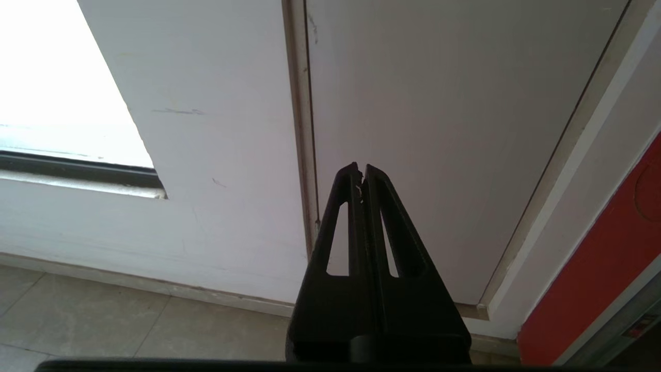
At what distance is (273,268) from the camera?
107.2 cm

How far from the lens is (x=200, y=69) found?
0.673 metres

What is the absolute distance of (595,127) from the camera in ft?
1.976

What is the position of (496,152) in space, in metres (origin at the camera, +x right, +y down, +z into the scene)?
(0.339, -0.079, 0.695)

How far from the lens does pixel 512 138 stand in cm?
67.1

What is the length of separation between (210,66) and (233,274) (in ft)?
2.340

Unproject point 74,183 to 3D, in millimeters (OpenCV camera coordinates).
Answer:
(-765, -21, 1007)

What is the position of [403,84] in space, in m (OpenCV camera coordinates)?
(0.137, -0.202, 0.643)

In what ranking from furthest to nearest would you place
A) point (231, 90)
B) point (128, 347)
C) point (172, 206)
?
point (128, 347), point (172, 206), point (231, 90)

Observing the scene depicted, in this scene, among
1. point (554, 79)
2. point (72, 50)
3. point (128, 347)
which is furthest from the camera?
point (128, 347)

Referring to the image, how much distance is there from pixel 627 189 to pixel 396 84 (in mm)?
472

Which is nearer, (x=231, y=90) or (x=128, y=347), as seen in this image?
(x=231, y=90)

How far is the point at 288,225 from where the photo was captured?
925 mm

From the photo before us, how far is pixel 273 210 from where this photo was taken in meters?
0.898

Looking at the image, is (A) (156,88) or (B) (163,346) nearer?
(A) (156,88)

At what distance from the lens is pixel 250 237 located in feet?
3.251

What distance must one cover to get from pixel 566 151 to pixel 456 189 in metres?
0.221

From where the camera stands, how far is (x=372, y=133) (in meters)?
0.724

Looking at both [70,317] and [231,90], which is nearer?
[231,90]

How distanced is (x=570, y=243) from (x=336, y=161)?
0.563 meters

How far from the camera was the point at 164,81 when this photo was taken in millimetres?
706

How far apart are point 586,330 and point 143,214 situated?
1.157 meters

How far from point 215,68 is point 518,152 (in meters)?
0.629
